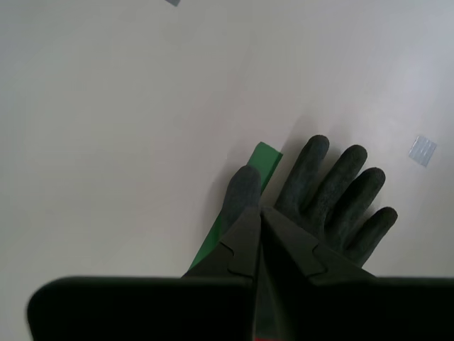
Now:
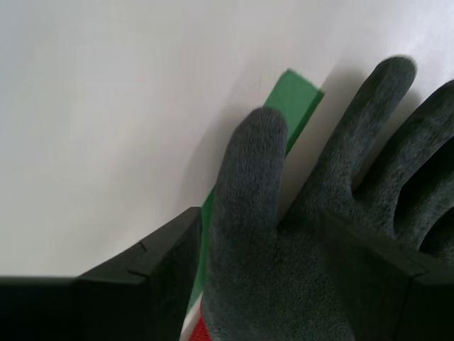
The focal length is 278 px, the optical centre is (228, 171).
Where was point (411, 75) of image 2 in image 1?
[325, 146]
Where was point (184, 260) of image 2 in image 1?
on the gripper
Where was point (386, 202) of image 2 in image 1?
[318, 216]
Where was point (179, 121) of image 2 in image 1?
[199, 174]
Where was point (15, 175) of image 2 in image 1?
[102, 210]
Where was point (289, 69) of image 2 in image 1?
[261, 142]
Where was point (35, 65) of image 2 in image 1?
[117, 147]
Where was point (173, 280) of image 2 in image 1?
on the gripper
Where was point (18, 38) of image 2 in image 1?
[108, 133]
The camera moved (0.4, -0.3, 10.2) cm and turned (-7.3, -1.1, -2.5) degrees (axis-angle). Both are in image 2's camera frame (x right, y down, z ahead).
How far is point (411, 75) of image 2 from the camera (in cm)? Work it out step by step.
Match in image 1: (325, 146)
Lens distortion: small
Without the rotation = (325, 146) rotated by (7.3, 1.1, 2.5) degrees = (335, 114)
Parallax in x = 335 - 411 = -76 px
Pixels from centre = 335 - 228 = 107 px
Depth = (focal length · move right - pixels from centre · move ahead) / parallax = (278 · 0.4 - 107 · 10.2) / (-76) = (111.2 - 1091.4) / (-76) = -980.2 / (-76) = 12.9 cm
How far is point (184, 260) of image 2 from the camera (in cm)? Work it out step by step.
Match in image 1: it moves with the camera, so can't triangulate
Estimated depth ≈ 7.8 cm
